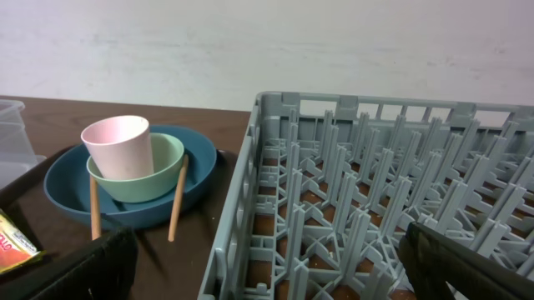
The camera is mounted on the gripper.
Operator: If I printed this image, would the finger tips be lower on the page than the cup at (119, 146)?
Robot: Yes.
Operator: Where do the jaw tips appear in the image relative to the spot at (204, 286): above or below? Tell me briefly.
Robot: In the image, the jaw tips are above the spot at (204, 286).
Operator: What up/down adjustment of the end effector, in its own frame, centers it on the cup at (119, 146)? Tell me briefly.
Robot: You'd move 50 millimeters down.
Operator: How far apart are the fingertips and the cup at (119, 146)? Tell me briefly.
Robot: 263 millimeters away.
